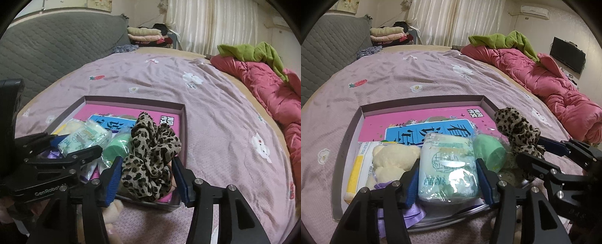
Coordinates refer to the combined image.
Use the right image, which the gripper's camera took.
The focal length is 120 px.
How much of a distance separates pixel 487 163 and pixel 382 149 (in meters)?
0.122

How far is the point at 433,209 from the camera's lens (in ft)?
0.322

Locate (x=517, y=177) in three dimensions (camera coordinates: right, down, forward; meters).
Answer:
(0.091, 0.063, 0.130)

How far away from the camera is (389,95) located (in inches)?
10.70

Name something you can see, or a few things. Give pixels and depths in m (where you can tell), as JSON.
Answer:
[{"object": "shallow grey-purple box", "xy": [421, 101], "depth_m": 0.243}, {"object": "cream plush bear", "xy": [391, 159], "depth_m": 0.108}, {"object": "green wrapped roll", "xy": [491, 152], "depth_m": 0.123}, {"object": "green garment", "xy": [504, 39], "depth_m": 0.684}, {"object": "green tissue pack", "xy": [447, 165], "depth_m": 0.103}, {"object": "pink quilt", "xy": [545, 82]}]

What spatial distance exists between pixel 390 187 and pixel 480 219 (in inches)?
4.36

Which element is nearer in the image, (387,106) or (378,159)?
(378,159)

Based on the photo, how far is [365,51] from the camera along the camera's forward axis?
71.4 cm

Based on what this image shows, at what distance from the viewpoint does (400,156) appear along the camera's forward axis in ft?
0.373

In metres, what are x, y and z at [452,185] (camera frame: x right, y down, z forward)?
(0.002, 0.046, 0.089)

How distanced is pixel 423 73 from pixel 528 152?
40.7 centimetres

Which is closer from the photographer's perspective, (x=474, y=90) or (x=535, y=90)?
(x=474, y=90)

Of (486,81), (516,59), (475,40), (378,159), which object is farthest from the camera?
(475,40)

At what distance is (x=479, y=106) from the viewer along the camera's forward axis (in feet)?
0.957

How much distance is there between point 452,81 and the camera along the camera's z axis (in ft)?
1.139

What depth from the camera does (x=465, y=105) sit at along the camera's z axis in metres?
0.281

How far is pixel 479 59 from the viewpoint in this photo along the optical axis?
0.813 meters

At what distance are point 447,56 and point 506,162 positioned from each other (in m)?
0.748
